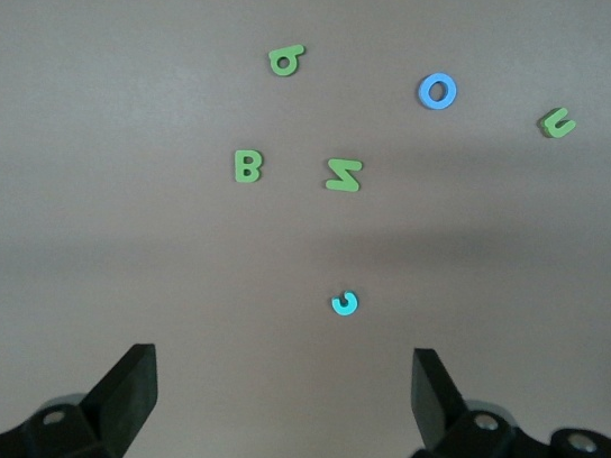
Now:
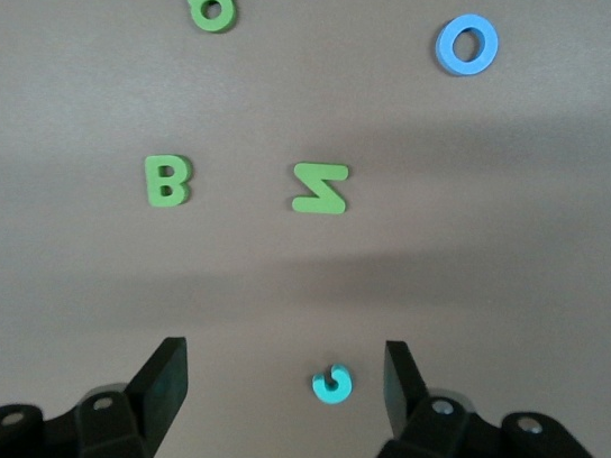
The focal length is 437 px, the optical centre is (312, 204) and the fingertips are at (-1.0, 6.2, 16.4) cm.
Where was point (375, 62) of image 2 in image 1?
[381, 98]
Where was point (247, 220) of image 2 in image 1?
[296, 193]
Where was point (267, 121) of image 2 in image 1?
[312, 132]
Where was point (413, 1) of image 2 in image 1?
[406, 63]
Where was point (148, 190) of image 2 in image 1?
[236, 171]
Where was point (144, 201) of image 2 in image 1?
[232, 178]
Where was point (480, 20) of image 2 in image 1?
[445, 77]
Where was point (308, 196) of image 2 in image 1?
[336, 179]
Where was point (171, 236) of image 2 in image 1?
[246, 201]
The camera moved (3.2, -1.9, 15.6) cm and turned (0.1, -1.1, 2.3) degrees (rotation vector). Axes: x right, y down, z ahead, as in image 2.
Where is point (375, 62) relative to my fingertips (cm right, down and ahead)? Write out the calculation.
Same point in image 1: (381, 98)
Lens distortion: small
Corrected for the turn = (381, 98) rotated by (-0.1, 1.1, -2.3) degrees = (385, 96)
Shift in y = 96 - 62 = 34 px
Pixels from centre = 96 - 204 = -108 px
Depth = (focal length * move down - pixels from centre * move ahead) / shift = (437 * (-1.9) - (-108) * 15.6) / 34 = (-830.3 - (-1684.8)) / 34 = 854.5 / 34 = 25.1 cm
Right of the camera = (x - centre x) * depth / focal length = (375 - 312) * 25.1 / 437 = 3.6 cm
Down from the camera = (y - centre y) * depth / focal length = (62 - 204) * 25.1 / 437 = -8.2 cm
Offset = (right, down, depth) - fingertips = (3.6, -8.2, 25.1) - (-1.0, 6.2, 16.4) = (4.6, -14.4, 8.7) cm
Is that point where the fingertips would close? no
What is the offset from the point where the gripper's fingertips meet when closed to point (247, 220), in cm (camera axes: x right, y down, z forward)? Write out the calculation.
Same point in image 1: (296, 193)
Lens distortion: small
Corrected for the turn = (296, 193) rotated by (-0.1, 1.1, -2.3) degrees = (304, 194)
Shift in x = 304 - 247 = 57 px
Pixels from centre = 304 - 312 = -8 px
Depth = (focal length * move right - pixels from centre * move ahead) / shift = (437 * 3.2 - (-8) * 15.6) / 57 = (1398.4 - (-124.8)) / 57 = 1523.2 / 57 = 26.7 cm
Right of the camera = (x - centre x) * depth / focal length = (247 - 312) * 26.7 / 437 = -4.0 cm
Down from the camera = (y - centre y) * depth / focal length = (220 - 204) * 26.7 / 437 = 1.0 cm
Offset = (right, down, depth) - fingertips = (-4.0, 1.0, 26.7) - (-1.0, 6.2, 16.4) = (-3.0, -5.2, 10.3) cm
Is that point where the fingertips would close? no
